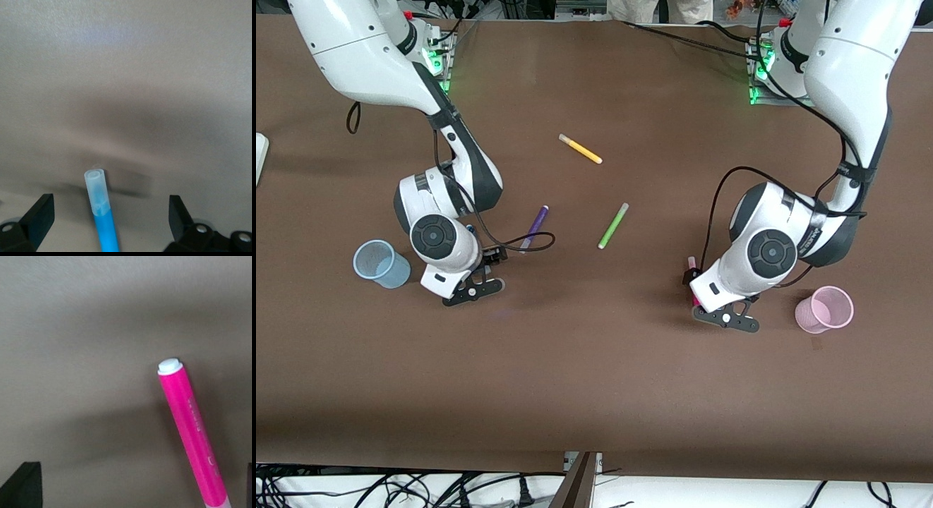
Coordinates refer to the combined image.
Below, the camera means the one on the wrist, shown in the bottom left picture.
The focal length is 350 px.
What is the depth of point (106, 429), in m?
0.220
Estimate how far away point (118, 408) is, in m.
0.217
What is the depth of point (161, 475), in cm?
22.7
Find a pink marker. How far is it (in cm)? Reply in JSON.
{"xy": [193, 448], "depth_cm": 21.6}
